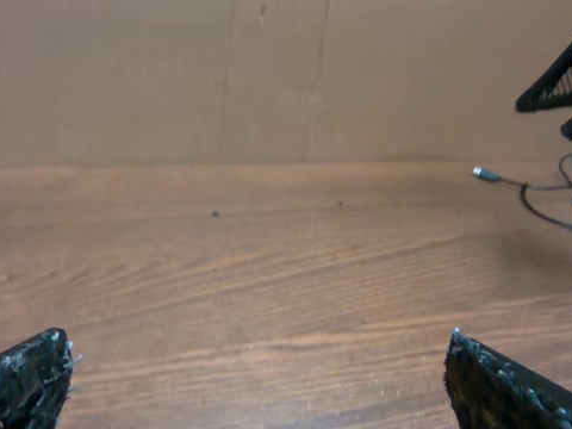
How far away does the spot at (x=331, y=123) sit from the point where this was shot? 0.675 m
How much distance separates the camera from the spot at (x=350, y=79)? 0.648 m
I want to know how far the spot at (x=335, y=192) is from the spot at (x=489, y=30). 0.413 m
